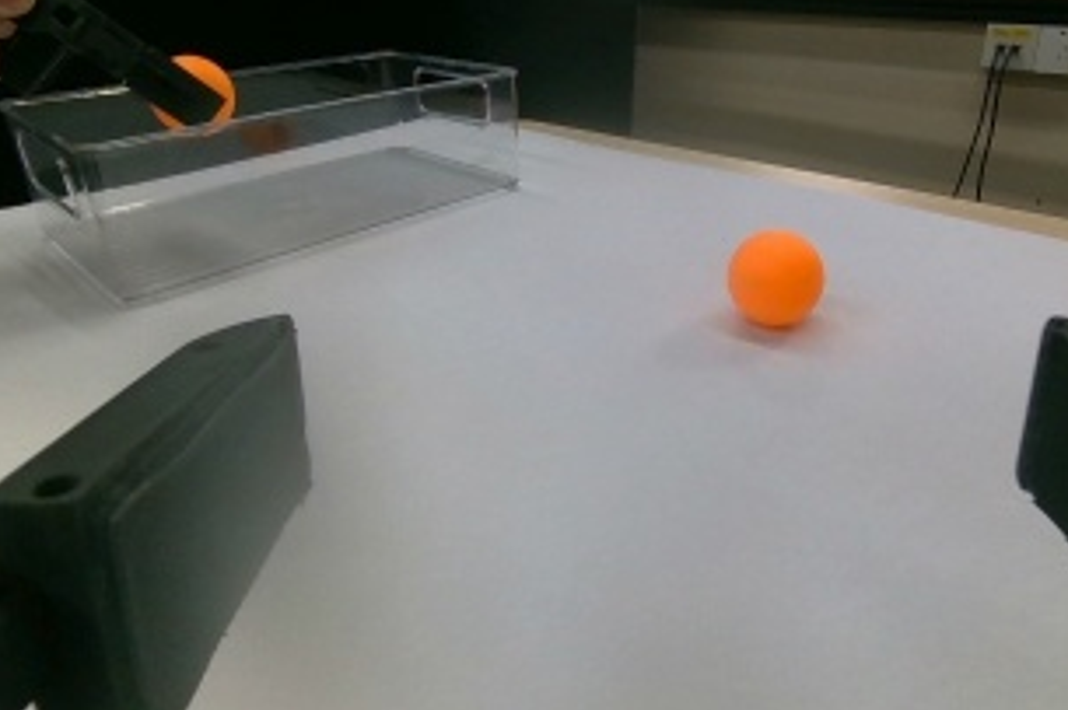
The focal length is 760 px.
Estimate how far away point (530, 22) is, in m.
1.06
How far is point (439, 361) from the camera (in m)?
0.31
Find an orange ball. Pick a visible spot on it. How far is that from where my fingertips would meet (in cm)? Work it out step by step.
Where the fingertips would meet: at (651, 337), depth: about 11.2 cm
Orange ball: at (775, 274), depth: about 30.5 cm
Ahead = object depth - fingertip depth = 30.5 - 11.2 = 19.3 cm
Right of the fingertips: about 6.5 cm
Down from the fingertips: about -1.4 cm
Straight-line distance = sqrt(ahead^2 + right^2 + down^2) = sqrt(19.3^2 + 6.5^2 + (-1.4)^2) = 20.4 cm
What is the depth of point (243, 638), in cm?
18.8
